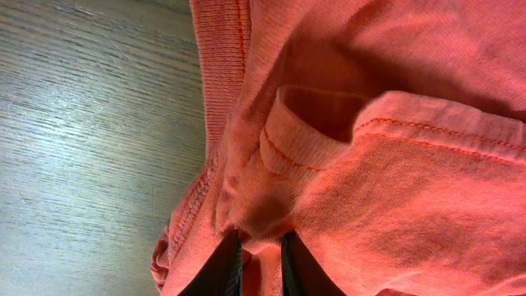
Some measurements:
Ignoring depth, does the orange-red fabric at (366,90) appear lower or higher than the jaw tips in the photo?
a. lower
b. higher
b.

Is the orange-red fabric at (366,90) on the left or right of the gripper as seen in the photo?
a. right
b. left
a.

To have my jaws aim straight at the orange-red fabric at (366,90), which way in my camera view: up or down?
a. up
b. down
a.

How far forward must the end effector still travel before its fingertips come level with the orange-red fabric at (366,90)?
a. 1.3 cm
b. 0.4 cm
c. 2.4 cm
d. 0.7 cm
c.

